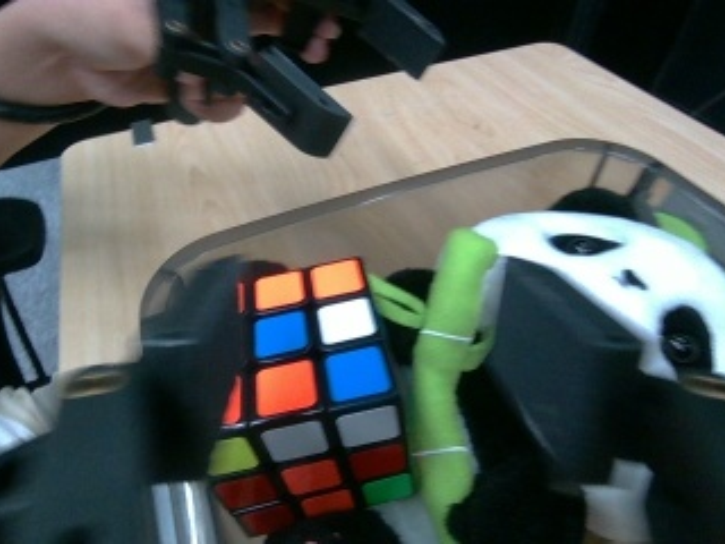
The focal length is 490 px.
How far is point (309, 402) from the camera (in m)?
0.14
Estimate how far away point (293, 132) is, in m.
0.19
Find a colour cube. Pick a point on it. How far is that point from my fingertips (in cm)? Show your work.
Where the fingertips would meet: pixel (359, 300), depth: about 11.2 cm
Colour cube: pixel (309, 456), depth: about 14.3 cm
Ahead = object depth - fingertip depth = 14.3 - 11.2 = 3.1 cm
Right of the fingertips: about -1.2 cm
Down from the fingertips: about 4.7 cm
Straight-line distance = sqrt(ahead^2 + right^2 + down^2) = sqrt(3.1^2 + (-1.2)^2 + 4.7^2) = 5.8 cm
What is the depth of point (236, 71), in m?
0.18
